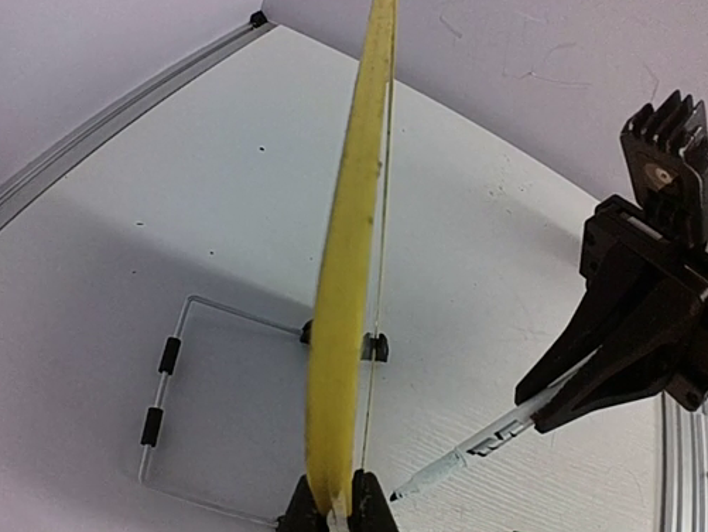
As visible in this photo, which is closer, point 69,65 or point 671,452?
point 69,65

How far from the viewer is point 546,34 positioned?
0.61m

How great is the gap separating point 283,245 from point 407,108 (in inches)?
13.49

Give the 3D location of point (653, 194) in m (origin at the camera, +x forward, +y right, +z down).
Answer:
(0.155, 0.112, -0.025)

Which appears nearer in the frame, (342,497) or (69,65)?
(342,497)

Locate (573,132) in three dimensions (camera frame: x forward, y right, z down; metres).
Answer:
(0.697, 0.352, -0.210)

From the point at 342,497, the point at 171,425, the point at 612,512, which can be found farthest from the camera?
the point at 612,512

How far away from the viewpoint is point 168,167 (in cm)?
45.9

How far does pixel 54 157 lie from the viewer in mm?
427

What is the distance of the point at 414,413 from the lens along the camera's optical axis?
38.8cm

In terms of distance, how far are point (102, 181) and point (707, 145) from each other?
1.536 ft

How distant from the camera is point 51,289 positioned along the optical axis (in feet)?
1.12

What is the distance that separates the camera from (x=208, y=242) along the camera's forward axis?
0.42 meters

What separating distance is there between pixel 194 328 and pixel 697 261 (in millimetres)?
343

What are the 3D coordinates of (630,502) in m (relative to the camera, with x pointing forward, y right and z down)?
(0.397, 0.283, 0.244)

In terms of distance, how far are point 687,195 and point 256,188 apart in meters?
0.41

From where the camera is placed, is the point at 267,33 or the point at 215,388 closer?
the point at 215,388

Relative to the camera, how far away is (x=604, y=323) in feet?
0.61

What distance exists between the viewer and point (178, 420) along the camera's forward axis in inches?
12.64

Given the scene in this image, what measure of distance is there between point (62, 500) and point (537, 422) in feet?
0.97

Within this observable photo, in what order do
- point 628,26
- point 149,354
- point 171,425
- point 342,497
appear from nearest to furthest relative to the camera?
point 342,497, point 171,425, point 149,354, point 628,26

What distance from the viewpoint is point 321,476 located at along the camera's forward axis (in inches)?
2.54

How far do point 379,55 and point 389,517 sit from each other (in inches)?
3.61
